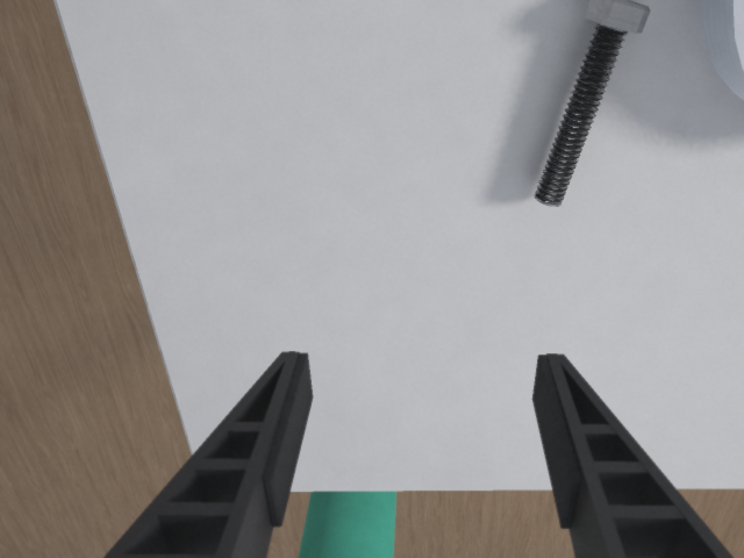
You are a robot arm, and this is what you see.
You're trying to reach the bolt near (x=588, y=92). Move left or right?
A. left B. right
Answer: B
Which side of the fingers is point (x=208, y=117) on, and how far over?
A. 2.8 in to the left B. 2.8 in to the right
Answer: A
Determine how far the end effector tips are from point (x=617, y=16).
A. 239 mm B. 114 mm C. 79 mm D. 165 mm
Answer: B
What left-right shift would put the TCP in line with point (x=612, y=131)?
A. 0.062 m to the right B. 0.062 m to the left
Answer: A
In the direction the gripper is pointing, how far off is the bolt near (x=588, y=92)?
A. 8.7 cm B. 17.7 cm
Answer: A
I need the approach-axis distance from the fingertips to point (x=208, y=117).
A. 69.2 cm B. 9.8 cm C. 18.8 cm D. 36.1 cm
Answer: B
